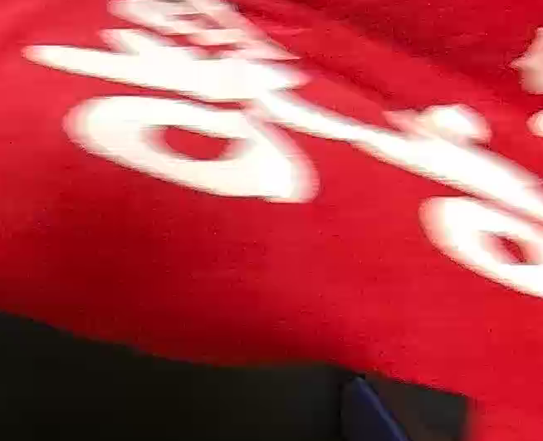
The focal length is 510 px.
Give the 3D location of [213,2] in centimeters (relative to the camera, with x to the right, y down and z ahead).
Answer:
(-3.3, -15.1, 33.3)

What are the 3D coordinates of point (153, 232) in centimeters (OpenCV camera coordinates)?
(-4.7, 0.5, 20.0)

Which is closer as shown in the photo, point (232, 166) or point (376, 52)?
point (232, 166)

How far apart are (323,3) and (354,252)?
18.7 centimetres

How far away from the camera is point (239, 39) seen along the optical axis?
0.310m

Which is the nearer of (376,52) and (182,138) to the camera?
(182,138)

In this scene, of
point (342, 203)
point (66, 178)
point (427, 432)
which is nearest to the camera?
point (427, 432)

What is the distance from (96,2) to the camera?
304mm

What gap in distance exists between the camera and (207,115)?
25.3 cm

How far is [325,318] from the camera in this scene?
0.200 metres

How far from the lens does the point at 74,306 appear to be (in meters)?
0.172

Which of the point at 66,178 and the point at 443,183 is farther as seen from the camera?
the point at 443,183

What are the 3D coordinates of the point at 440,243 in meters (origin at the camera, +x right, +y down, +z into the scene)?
(0.086, 0.011, 0.249)

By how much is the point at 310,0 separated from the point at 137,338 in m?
0.254

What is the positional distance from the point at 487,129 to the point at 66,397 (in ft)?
1.037

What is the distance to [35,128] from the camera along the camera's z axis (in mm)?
216

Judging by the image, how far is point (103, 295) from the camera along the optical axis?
178mm

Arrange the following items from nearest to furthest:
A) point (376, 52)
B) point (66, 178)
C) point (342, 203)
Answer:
point (66, 178) < point (342, 203) < point (376, 52)

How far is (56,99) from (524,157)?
12.01 inches

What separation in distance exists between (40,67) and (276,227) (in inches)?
5.95

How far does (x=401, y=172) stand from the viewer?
0.273 metres

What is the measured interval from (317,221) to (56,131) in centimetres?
12.6

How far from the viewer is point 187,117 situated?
24.7 centimetres
